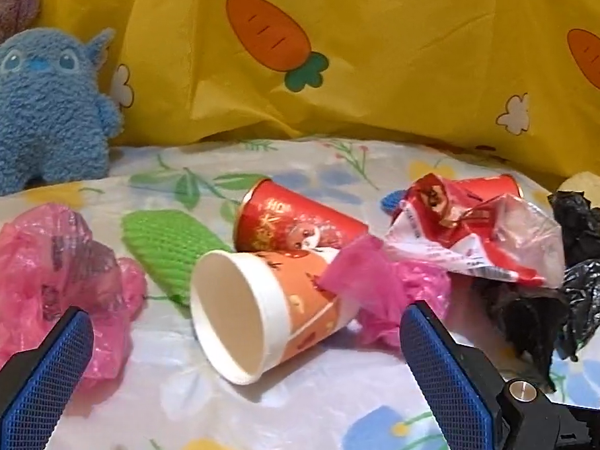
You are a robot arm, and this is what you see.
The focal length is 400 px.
The span of the paper cup @ 257,306 from edge to edge is 5.7 cm.
The real-world distance between the red can @ 275,219 and the paper cup @ 257,306 is approximately 9.0 cm.
The red can @ 275,219 sits 26.5 cm from the camera.
The picture puts the paper cup @ 257,306 at a depth of 18.4 cm.
